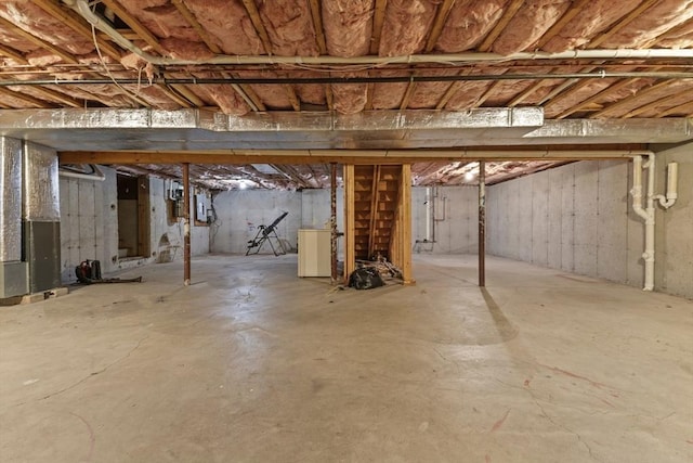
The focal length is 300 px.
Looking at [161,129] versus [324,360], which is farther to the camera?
[161,129]

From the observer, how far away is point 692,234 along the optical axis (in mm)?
3705

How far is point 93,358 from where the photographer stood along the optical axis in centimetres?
213

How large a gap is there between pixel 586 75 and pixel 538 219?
17.9 ft

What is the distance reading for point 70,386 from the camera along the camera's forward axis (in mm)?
1761

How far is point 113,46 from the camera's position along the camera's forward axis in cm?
211

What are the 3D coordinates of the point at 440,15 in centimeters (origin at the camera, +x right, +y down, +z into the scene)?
(55, -127, 176)

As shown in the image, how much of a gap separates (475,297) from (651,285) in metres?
2.60

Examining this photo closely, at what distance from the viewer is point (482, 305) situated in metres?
3.51

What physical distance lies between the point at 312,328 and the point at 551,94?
3082mm

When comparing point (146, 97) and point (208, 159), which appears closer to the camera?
point (146, 97)

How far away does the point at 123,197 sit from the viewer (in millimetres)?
7434

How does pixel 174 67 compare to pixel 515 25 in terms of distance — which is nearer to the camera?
pixel 515 25

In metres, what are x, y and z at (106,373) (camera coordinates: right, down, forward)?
(-1.53, 0.90, 1.91)

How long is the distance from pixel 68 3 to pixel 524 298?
189 inches

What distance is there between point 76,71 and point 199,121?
97 centimetres

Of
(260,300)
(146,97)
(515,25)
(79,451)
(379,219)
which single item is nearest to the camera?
(79,451)

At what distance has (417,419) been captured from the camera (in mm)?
1462

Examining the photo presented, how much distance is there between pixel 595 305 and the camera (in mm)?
3482

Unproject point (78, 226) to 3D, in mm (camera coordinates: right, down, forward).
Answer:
(-4925, -100, 5516)

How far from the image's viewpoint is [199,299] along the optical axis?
149 inches

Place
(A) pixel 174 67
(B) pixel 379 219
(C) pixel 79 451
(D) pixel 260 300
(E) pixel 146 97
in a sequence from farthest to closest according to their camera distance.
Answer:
1. (B) pixel 379 219
2. (D) pixel 260 300
3. (E) pixel 146 97
4. (A) pixel 174 67
5. (C) pixel 79 451

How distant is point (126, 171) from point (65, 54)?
215 inches
